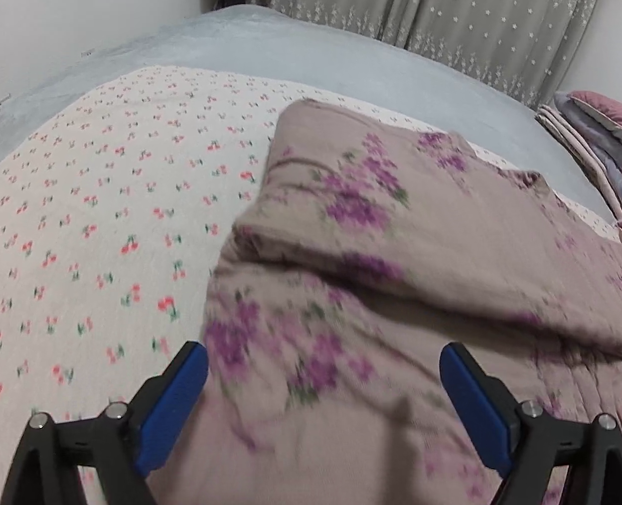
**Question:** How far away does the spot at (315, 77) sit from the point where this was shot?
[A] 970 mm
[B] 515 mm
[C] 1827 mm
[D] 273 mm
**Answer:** B

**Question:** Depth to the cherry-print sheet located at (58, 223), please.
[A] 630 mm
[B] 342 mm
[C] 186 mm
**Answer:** C

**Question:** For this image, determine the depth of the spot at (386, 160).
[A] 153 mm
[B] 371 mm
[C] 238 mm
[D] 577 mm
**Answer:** C

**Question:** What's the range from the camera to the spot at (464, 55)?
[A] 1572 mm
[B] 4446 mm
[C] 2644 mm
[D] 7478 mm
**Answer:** A

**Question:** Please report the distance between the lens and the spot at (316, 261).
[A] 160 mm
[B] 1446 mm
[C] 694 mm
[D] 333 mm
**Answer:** A

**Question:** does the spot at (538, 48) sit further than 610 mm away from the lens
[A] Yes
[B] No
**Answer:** A

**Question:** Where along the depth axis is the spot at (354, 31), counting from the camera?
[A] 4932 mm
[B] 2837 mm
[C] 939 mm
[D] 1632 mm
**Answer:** D

